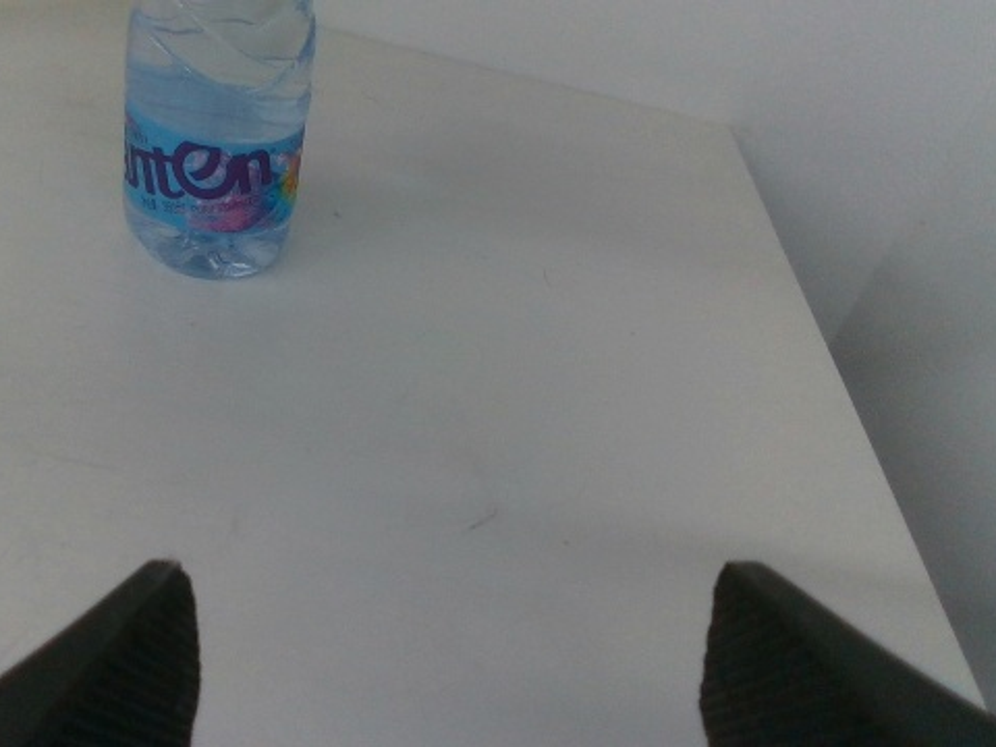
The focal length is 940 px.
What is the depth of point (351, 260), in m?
0.401
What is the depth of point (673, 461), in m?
0.351
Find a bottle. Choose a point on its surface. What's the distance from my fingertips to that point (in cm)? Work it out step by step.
Where the fingertips would meet: pixel (461, 621), depth ≈ 11.9 cm
Bottle: pixel (216, 50), depth ≈ 32.0 cm
Ahead = object depth - fingertip depth = 32.0 - 11.9 = 20.1 cm
Right of the fingertips ≈ -7.2 cm
Down from the fingertips ≈ -14.1 cm
Distance = √(ahead² + right² + down²) = √(20.1² + (-7.2)² + (-14.1)²) = 25.6 cm
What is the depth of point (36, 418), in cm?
29.8
